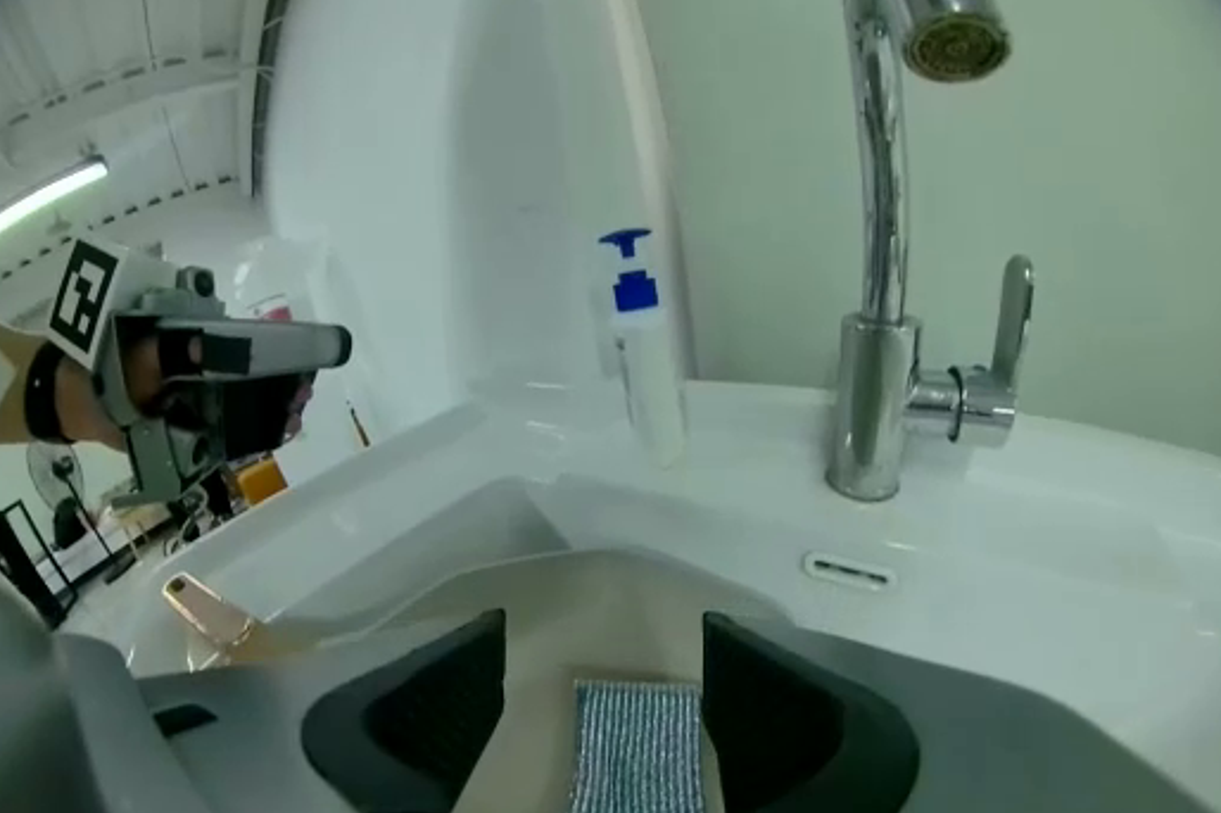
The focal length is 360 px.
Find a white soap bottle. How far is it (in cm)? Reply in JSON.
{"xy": [640, 326], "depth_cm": 22.4}
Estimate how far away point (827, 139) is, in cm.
25.4
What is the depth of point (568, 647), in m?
0.25
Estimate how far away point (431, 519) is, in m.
0.30
